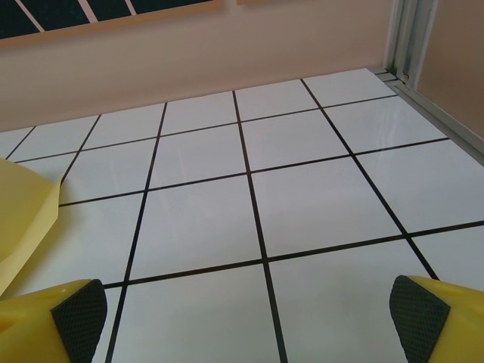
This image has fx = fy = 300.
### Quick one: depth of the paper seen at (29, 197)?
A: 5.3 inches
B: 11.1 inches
B

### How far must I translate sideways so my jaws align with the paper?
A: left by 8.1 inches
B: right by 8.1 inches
A

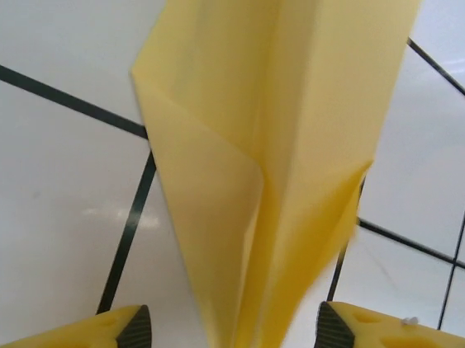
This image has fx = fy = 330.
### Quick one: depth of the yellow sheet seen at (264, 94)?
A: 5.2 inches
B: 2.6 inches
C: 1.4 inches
A

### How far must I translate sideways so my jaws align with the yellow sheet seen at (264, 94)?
right by 0.5 inches

